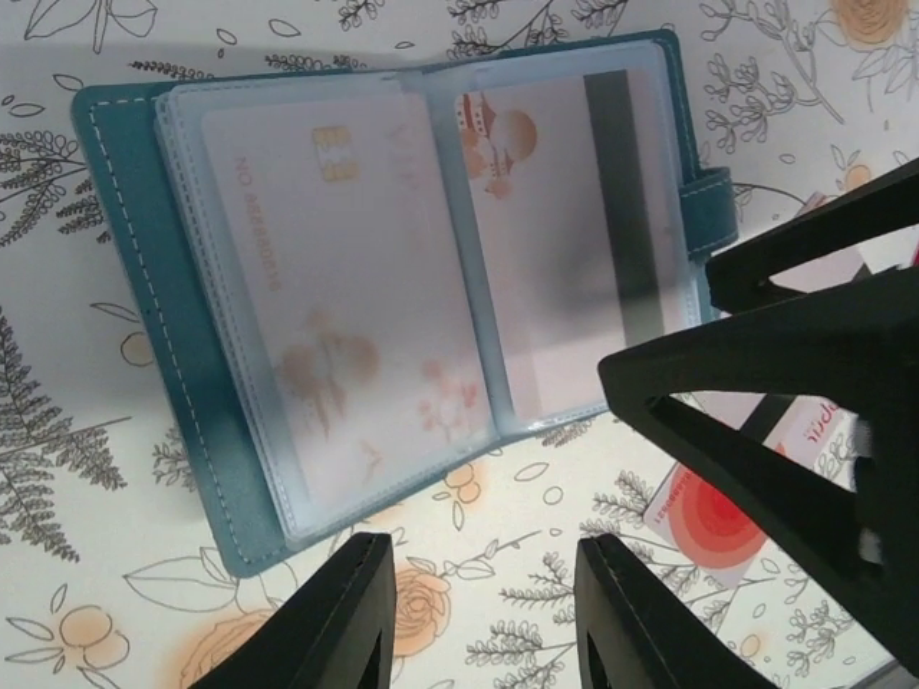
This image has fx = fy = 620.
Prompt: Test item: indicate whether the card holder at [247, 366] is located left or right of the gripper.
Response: Left

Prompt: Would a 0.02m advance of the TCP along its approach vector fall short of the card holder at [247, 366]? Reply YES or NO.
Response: YES

